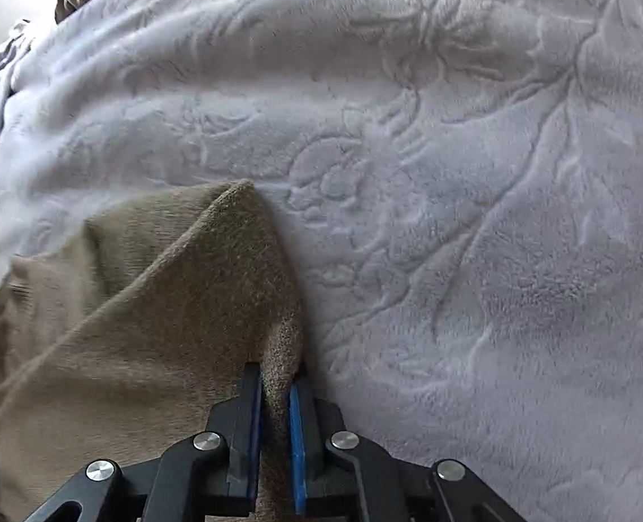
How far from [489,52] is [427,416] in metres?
0.107

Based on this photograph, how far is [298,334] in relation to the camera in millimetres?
97

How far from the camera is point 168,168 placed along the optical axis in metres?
0.130

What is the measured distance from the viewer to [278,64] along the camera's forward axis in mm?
115

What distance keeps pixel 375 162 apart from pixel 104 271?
4.64 inches

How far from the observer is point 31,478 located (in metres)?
0.125

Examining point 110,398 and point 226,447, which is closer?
point 226,447

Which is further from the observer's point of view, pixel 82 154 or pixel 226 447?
pixel 82 154

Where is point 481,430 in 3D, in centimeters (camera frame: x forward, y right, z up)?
(7.4, 4.3, -4.2)

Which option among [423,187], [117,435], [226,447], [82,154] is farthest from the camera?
[82,154]

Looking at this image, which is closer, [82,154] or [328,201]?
[328,201]

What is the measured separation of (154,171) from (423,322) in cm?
12.2

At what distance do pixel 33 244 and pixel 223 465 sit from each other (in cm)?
21.0

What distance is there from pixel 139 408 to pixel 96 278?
0.061 metres

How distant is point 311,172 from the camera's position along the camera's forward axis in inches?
4.19

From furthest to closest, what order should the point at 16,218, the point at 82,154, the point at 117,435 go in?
the point at 16,218 > the point at 82,154 > the point at 117,435

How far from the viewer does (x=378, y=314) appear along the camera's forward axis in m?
0.093

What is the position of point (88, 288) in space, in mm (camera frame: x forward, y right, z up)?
(129, -103, -11)

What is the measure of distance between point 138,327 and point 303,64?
0.376 ft

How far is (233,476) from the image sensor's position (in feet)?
0.209

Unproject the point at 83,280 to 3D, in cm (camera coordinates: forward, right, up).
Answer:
(13.2, -11.0, -0.8)

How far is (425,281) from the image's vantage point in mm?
89

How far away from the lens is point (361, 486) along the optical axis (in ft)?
0.196
